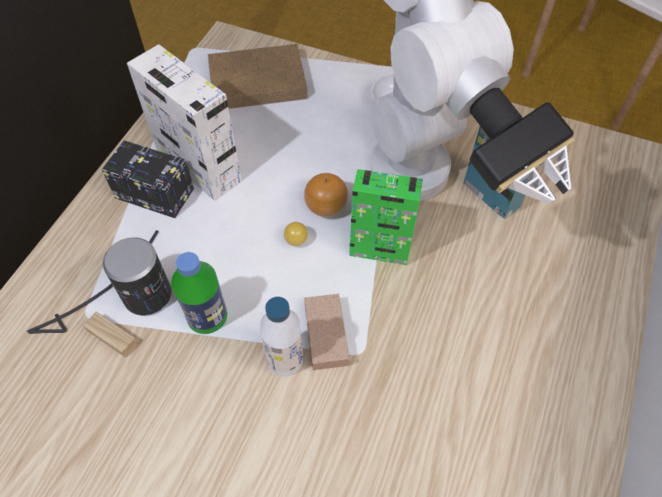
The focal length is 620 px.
From where the picture was taken, the block near (110, 334) is about 90.2 centimeters away.
The surface at (105, 258) sits 86.7 centimeters from the camera.
The distance from the camera to the box near (187, 119) is 91.7 centimeters.
In this image, the depth of the bottle near (281, 337) is roughly 78.8 centimeters.
From the viewpoint of this photo, the surface at (131, 136) is 114.1 centimeters away.
Along the camera's viewing axis, the surface at (582, 5) is 256.5 centimeters out.
